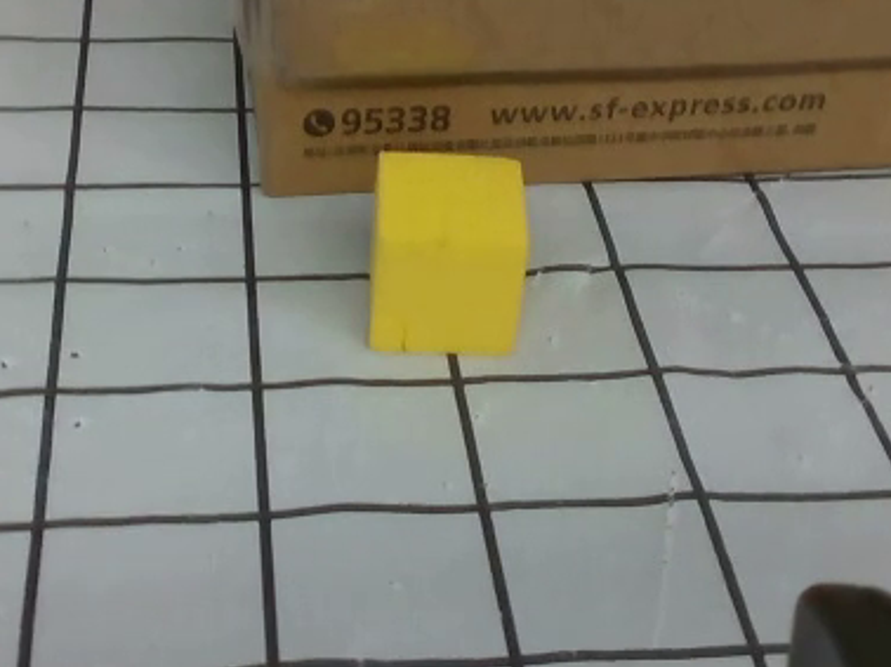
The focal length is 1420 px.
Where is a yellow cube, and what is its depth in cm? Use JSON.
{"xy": [446, 248], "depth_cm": 33.4}
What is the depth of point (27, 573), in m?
0.300
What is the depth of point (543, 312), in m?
0.366
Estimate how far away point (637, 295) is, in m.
0.372
